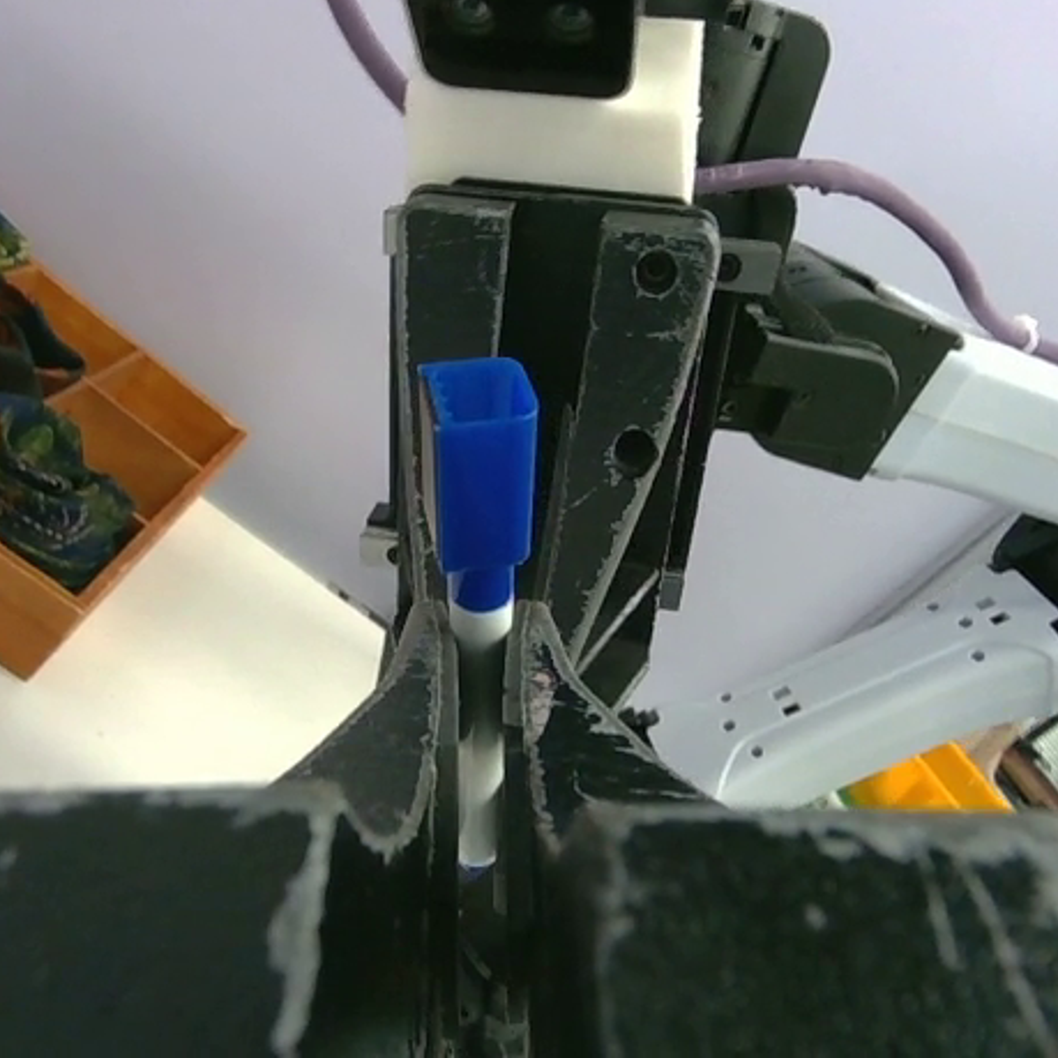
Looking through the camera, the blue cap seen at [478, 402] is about 110 mm away.
